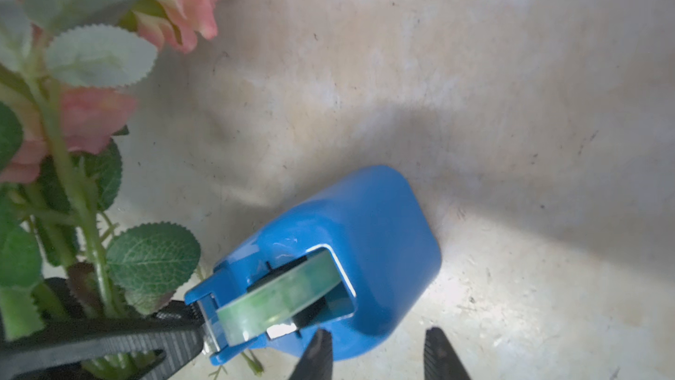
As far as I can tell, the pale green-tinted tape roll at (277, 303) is 10.3 centimeters from the camera.
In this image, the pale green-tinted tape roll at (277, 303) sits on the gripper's left.
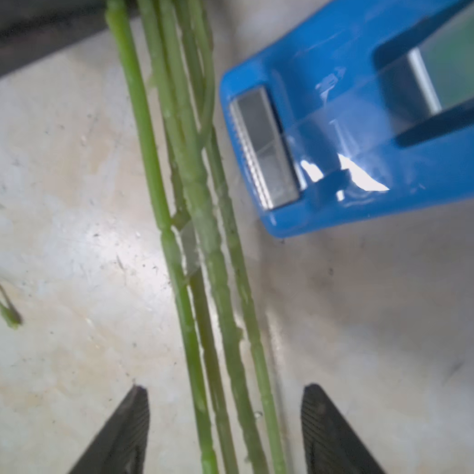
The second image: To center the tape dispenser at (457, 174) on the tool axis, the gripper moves 5.1 centimeters right and 6.4 centimeters up.
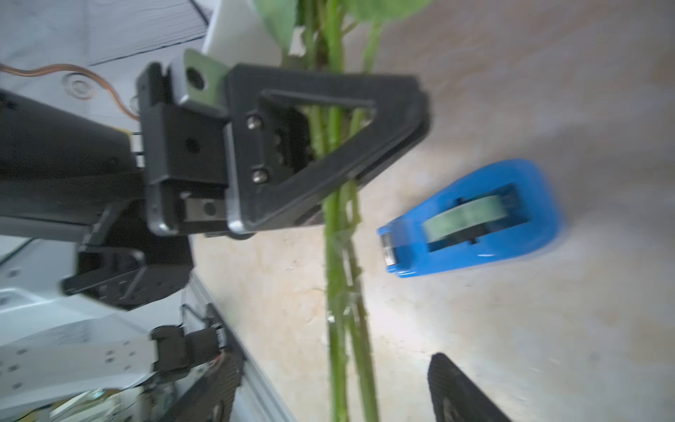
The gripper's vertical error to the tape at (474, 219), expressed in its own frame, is 2.2 centimeters up.
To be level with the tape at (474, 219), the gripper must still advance 7.1 centimeters.
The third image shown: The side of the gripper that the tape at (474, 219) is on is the right.
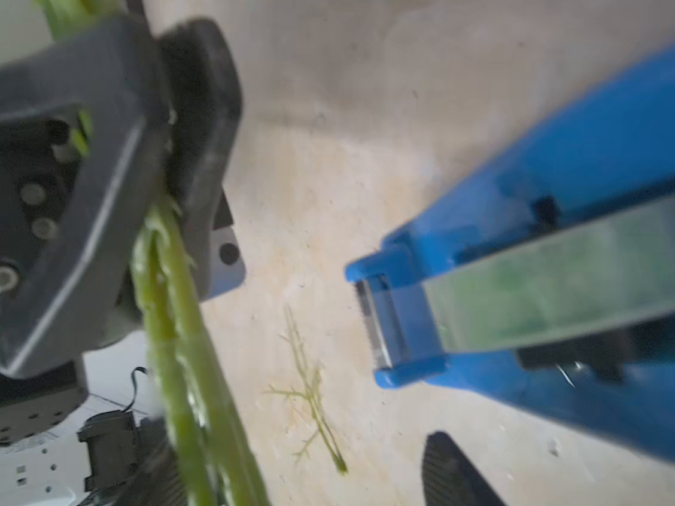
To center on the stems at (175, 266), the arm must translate left.
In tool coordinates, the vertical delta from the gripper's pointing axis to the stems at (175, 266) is 4.2 centimeters up.
